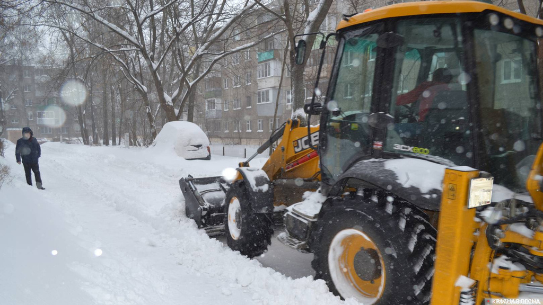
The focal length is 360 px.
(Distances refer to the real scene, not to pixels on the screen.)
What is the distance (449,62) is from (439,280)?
5.00 feet

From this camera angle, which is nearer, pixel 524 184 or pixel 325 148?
pixel 524 184

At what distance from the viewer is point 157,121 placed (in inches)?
1547

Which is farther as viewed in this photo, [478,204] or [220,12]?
[220,12]

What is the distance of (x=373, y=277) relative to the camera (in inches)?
109

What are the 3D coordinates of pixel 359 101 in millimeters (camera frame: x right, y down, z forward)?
(778, -449, 3234)

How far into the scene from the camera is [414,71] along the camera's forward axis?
2.85 meters

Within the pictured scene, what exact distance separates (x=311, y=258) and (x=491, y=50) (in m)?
3.00

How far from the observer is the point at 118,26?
16297 mm

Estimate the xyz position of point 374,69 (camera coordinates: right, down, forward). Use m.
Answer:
(0.85, -0.69, 3.04)

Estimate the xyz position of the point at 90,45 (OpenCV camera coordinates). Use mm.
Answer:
(-8546, -5042, 17219)

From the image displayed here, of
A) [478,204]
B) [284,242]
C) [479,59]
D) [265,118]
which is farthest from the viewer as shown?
[265,118]

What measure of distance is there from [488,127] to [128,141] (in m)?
23.6

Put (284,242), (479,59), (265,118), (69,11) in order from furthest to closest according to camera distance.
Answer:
(265,118)
(69,11)
(284,242)
(479,59)

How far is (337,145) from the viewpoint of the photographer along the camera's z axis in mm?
3566

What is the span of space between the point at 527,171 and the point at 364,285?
1473 millimetres

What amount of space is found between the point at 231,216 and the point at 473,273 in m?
3.04

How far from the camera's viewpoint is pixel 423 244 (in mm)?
2416

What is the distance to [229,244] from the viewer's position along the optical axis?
462 centimetres

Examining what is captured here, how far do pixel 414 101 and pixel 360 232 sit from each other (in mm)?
1093

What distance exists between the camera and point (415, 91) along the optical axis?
2807 millimetres

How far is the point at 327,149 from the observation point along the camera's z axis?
12.1 feet
